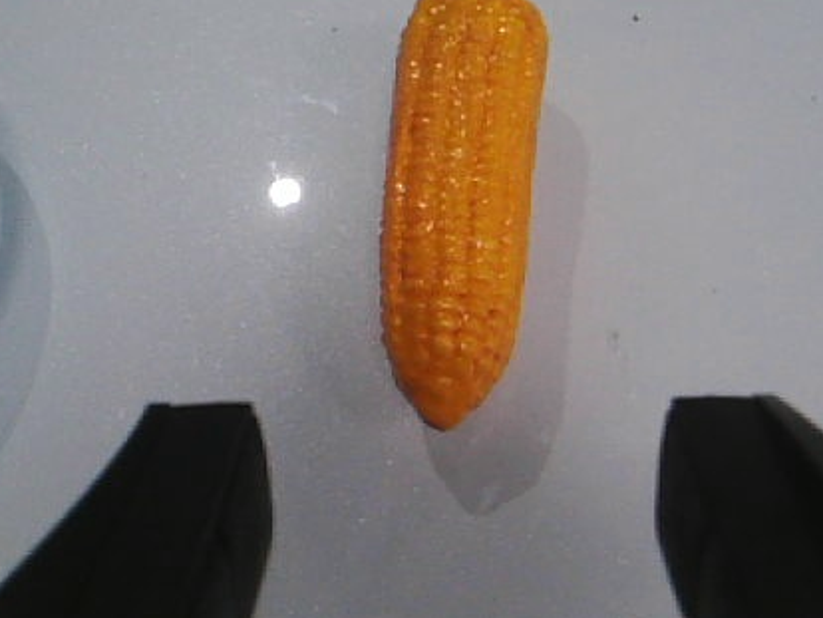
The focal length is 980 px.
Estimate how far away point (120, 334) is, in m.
0.297
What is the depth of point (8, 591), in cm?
8.2
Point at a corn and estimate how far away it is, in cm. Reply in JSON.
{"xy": [474, 42], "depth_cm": 28.5}
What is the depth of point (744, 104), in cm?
32.1
